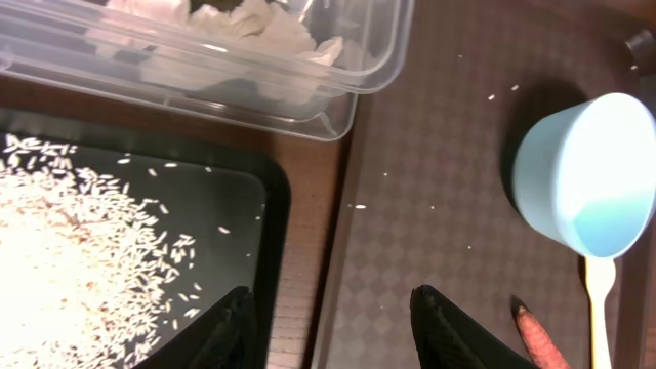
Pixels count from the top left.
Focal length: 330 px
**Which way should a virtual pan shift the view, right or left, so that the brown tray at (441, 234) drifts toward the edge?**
left

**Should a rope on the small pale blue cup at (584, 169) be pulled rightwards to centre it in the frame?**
no

